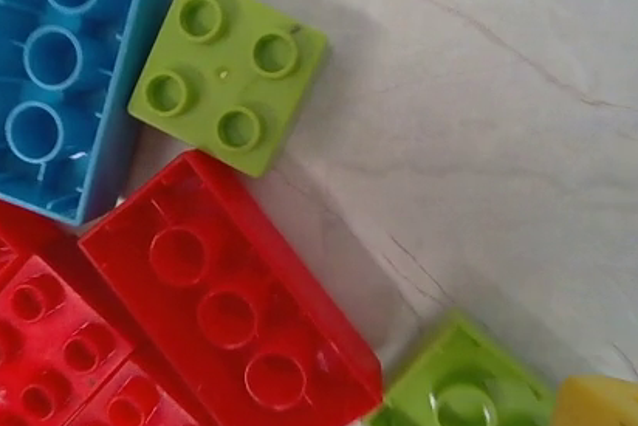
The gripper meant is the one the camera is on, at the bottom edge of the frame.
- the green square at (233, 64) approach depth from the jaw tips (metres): 0.051
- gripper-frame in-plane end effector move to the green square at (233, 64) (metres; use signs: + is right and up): [-0.005, 0.040]
